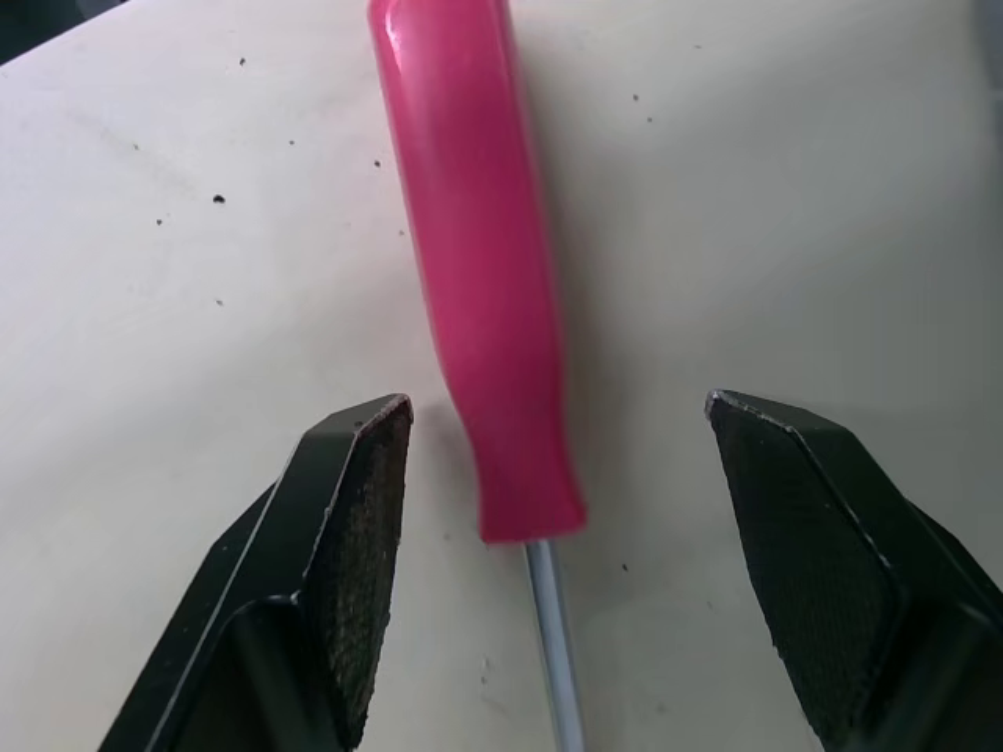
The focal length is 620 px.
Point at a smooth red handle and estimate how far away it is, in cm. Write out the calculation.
Position in the image: (444, 50)
Opposite edges: (421, 276), (548, 252)
Size in the image = sqrt((548 - 421)^2 + (276 - 252)^2) = 129 px
True size ≈ 1.9 cm
Distance = focal length * true size / size in the image = 620 * 1.9 / 129 = 9.1 cm
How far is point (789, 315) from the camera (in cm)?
10.4
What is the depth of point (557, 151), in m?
0.10
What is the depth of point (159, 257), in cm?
10.9
